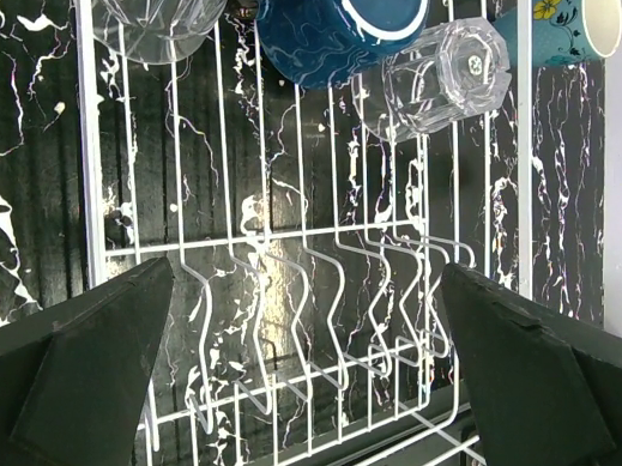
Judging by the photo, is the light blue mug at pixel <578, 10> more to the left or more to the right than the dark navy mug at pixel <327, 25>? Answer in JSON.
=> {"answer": "right"}
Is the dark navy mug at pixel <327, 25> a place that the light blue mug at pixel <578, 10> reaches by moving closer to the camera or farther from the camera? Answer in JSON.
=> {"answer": "closer"}
